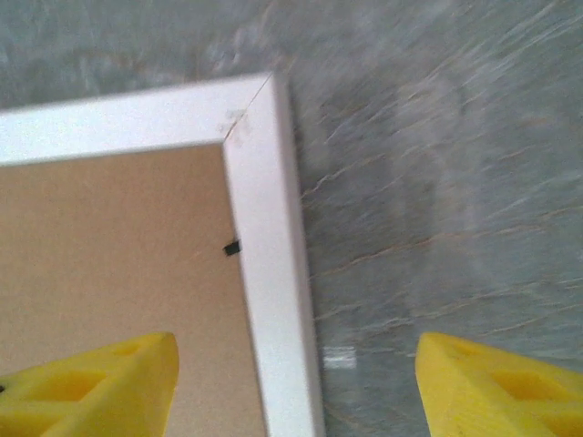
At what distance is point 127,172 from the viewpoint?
139 millimetres

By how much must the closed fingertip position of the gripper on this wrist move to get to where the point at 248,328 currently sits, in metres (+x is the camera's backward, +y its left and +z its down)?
(-0.052, 0.020, 0.011)

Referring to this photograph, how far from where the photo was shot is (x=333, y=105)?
131 mm

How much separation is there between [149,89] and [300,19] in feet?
0.210

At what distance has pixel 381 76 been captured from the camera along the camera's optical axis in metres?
0.126

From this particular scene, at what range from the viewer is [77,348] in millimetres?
172

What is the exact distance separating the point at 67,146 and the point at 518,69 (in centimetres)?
16.0

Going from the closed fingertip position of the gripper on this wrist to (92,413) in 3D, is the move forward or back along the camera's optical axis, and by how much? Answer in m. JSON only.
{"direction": "back", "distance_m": 0.036}

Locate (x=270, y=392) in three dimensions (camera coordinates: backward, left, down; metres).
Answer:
(-0.144, 0.010, 0.072)

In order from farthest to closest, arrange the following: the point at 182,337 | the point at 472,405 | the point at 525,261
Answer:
the point at 182,337, the point at 525,261, the point at 472,405

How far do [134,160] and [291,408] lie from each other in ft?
0.383

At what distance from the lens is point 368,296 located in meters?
0.149

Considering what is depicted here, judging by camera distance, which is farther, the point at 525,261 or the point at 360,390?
the point at 360,390

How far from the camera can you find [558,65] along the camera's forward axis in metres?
0.116

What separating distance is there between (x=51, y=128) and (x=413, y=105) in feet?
0.429

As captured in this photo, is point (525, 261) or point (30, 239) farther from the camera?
point (30, 239)

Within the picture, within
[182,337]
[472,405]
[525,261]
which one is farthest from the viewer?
[182,337]

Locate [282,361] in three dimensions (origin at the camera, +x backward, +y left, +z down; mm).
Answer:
(-138, 5, 57)

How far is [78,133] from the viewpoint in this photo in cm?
12.6

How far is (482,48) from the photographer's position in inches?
4.66

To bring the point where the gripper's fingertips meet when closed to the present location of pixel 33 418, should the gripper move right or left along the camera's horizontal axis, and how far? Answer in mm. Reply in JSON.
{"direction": "left", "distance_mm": 44}

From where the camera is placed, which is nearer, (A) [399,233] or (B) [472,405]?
(B) [472,405]

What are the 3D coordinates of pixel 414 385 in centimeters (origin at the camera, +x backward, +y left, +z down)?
(-15.6, -5.3, 7.5)

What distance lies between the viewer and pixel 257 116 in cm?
11.2

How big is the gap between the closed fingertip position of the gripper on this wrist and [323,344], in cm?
7.0

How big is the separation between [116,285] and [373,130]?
127 mm

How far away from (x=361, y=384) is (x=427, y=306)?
0.160 ft
